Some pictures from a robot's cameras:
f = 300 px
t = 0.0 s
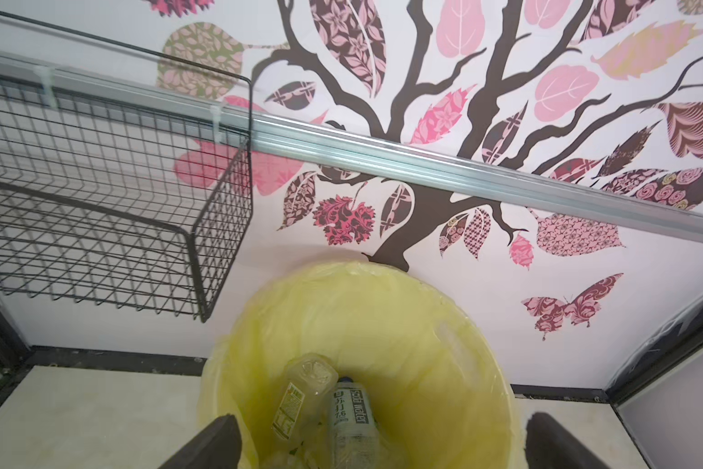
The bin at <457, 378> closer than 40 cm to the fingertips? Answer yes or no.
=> Yes.
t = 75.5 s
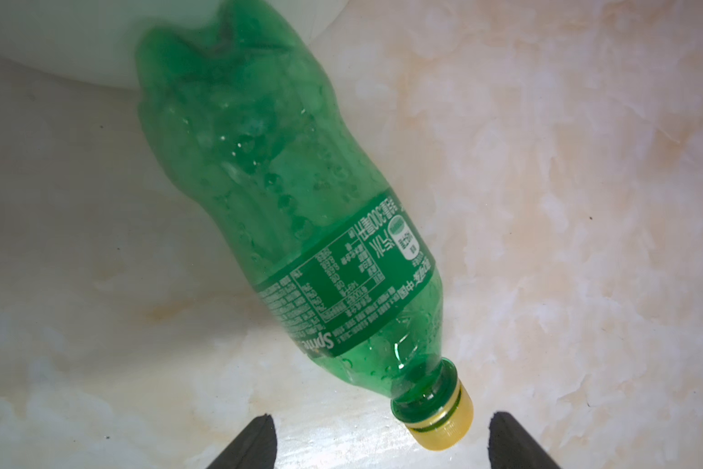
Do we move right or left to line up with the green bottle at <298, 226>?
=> Left.
